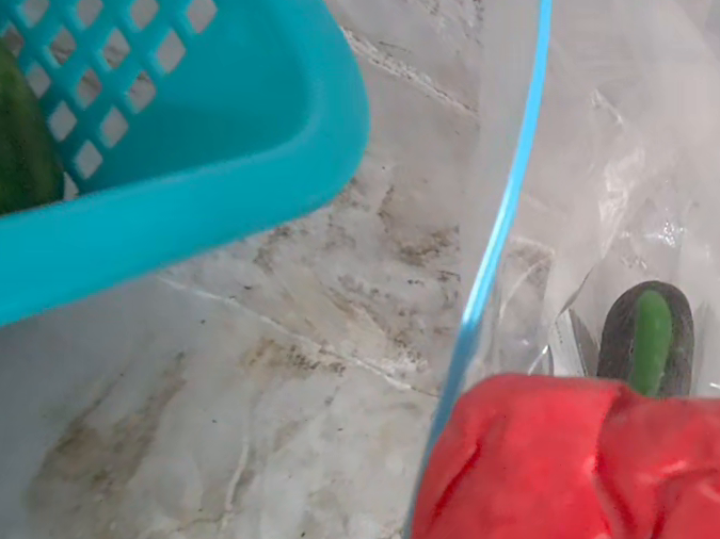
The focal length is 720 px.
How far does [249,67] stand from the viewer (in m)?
0.179

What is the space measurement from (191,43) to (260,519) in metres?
0.124

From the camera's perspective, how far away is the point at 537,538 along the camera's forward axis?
73 mm

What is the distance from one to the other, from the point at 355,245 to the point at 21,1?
0.118 metres

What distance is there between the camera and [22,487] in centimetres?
21.0

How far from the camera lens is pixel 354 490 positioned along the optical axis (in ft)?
0.811

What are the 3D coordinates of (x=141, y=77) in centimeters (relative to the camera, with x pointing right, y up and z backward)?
(-4.8, 4.2, -20.7)

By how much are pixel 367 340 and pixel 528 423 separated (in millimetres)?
197

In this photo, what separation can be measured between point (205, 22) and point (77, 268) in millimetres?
82

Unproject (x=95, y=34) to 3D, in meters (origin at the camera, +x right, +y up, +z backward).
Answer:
(-0.057, 0.050, -0.207)

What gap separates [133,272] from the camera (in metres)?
0.134

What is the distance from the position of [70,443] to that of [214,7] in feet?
0.368

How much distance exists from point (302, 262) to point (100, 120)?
3.31 inches

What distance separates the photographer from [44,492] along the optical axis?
211 mm

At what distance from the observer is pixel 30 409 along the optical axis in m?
0.220

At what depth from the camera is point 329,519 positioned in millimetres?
238

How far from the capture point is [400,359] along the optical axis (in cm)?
28.0

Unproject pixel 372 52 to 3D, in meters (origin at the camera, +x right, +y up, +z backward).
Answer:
(0.010, 0.088, -0.346)
